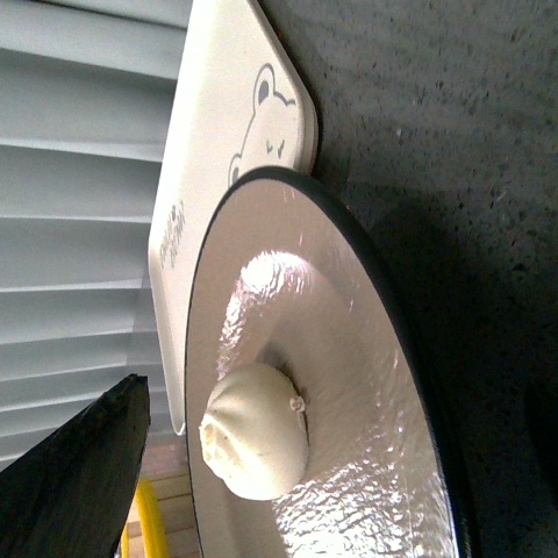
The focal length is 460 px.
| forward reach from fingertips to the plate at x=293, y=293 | 8.9 cm. |
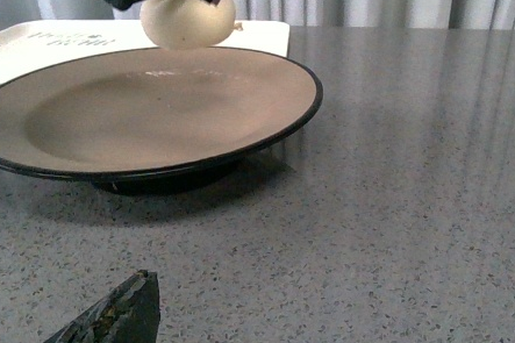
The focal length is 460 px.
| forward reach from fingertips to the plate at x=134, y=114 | 25.2 cm. |
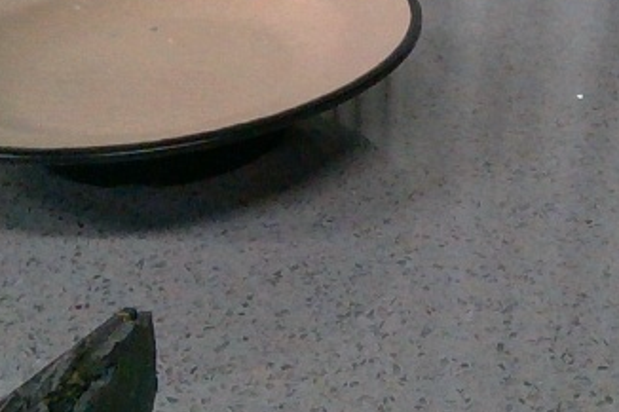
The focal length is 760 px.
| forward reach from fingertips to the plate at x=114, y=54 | 25.2 cm. |
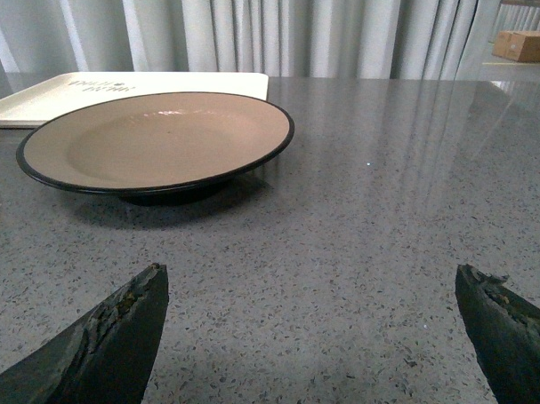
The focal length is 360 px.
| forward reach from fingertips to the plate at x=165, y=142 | 25.7 cm. |
